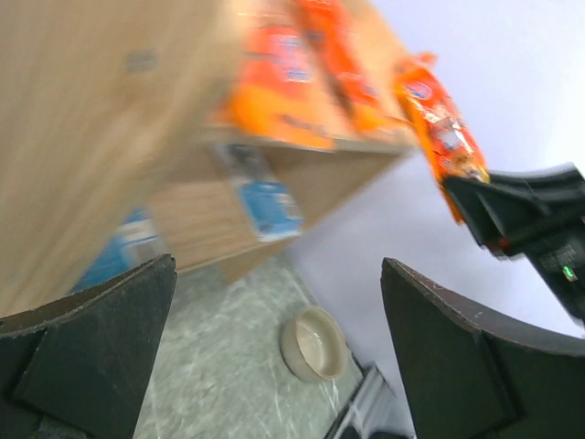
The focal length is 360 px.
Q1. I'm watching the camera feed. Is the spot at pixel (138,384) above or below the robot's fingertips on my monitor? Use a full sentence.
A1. In the 2D image, the spot at pixel (138,384) is below the robot's fingertips.

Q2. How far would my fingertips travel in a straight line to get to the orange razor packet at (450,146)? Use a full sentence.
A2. The gap between the jaw tips and the orange razor packet at (450,146) is about 27.5 centimetres.

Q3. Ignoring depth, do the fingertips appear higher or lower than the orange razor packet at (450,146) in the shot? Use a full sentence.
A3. In the shot, the fingertips appear lower than the orange razor packet at (450,146).

